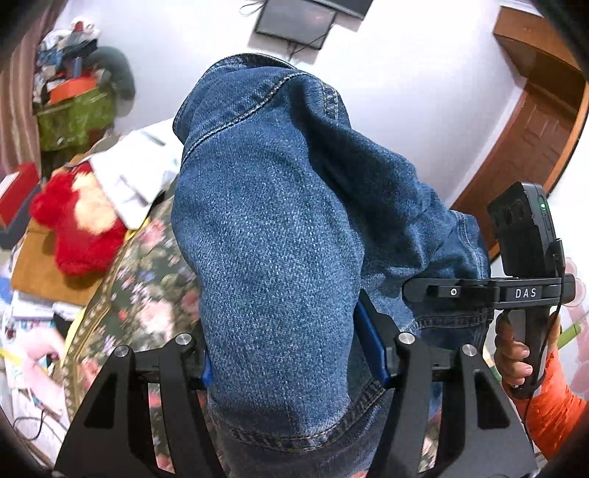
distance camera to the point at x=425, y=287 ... 14.9 centimetres
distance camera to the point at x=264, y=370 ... 7.6 centimetres
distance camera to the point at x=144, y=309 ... 26.5 centimetres
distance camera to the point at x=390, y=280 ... 14.4 centimetres
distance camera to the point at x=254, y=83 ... 11.1 centimetres
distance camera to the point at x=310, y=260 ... 9.3 centimetres
